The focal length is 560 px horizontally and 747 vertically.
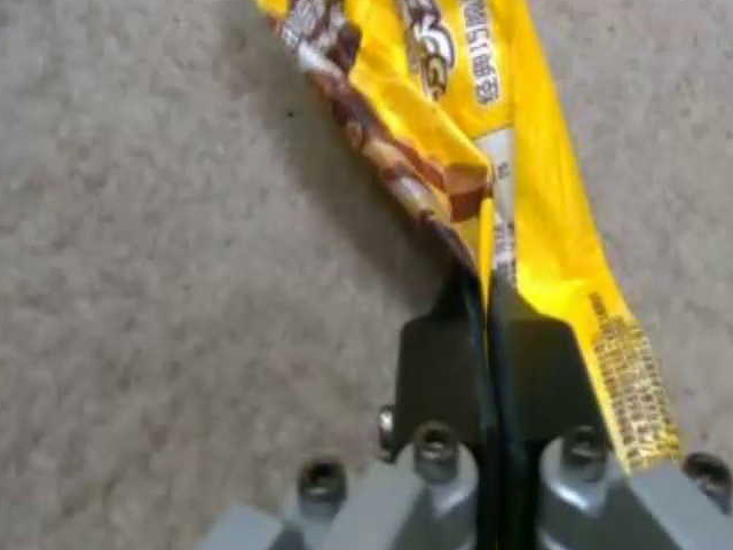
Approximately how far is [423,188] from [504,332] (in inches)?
1.43

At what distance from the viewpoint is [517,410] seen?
0.319 ft

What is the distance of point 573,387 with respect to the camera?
0.100 metres

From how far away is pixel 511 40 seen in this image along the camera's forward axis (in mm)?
138

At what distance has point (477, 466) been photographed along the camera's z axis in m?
0.094

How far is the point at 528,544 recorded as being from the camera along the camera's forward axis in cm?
9.4

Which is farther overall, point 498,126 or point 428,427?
point 498,126

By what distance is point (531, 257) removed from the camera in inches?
5.12

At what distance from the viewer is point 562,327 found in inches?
4.43

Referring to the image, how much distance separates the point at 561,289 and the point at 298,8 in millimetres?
84

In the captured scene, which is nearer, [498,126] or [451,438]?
[451,438]

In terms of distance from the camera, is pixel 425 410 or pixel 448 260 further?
pixel 448 260

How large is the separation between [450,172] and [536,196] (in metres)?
0.021

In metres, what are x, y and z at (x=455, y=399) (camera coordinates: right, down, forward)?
(0.017, 0.017, 0.102)

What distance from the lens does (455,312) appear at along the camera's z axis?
127mm

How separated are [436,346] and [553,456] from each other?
0.108 ft

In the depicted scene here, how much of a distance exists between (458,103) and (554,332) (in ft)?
0.162

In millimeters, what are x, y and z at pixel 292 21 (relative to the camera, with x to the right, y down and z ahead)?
(-18, -48, 147)

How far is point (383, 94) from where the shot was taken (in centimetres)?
14.0

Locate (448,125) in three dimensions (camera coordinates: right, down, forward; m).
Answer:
(0.020, -0.027, 0.135)

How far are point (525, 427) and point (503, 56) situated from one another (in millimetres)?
74
